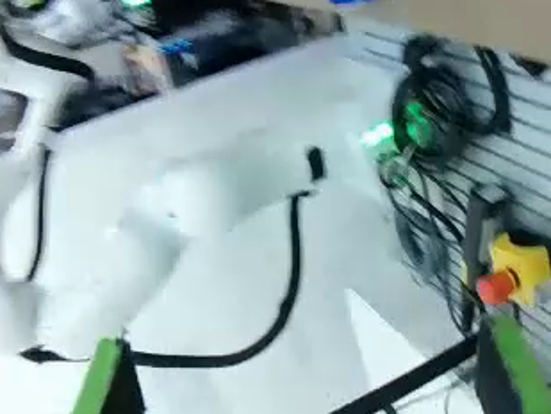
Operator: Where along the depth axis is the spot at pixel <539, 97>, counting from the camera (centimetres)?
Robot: It's roughly 65.9 centimetres from the lens.
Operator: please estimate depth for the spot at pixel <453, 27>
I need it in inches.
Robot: Roughly 20.7 inches from the viewpoint.
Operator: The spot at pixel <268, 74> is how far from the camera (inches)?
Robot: Roughly 82.1 inches from the viewpoint.
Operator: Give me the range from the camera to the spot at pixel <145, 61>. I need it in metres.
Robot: Looks like 3.174 metres.
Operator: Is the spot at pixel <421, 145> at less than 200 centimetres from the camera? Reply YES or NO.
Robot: YES
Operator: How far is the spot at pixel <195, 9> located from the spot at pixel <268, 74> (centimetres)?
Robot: They're about 117.9 centimetres apart.
